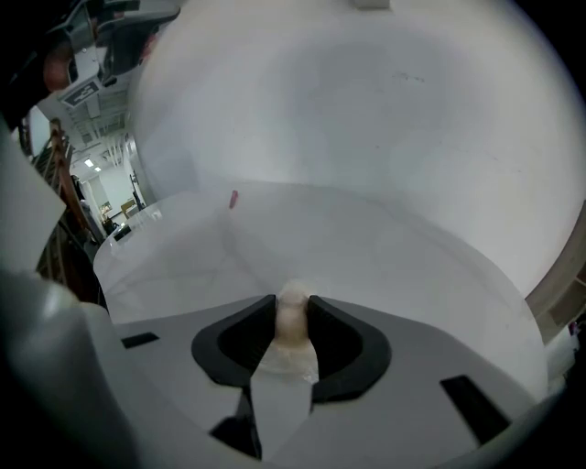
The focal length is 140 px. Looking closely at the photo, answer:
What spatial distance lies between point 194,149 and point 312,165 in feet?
2.371

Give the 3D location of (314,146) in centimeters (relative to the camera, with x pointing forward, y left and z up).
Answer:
(37.6, -6.2, 25.2)

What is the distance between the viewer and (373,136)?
287 mm

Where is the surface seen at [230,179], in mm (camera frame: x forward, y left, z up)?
(629, 313, 253)

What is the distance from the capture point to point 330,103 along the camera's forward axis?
0.284 m

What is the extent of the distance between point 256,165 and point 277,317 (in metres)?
0.548

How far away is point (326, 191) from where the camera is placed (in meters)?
0.429

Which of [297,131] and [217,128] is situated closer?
[297,131]

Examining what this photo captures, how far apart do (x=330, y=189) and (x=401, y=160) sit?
0.221 m

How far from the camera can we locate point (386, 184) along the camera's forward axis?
0.338m

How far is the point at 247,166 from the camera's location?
0.538m

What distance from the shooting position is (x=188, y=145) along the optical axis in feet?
2.124

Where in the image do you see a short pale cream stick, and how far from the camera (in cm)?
(291,334), 9.1 cm

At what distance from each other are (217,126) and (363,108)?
0.583 metres

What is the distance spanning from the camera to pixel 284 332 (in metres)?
0.091

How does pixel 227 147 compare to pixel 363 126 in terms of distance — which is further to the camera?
pixel 227 147

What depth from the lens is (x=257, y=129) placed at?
0.423 meters

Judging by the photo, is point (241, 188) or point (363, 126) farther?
point (241, 188)
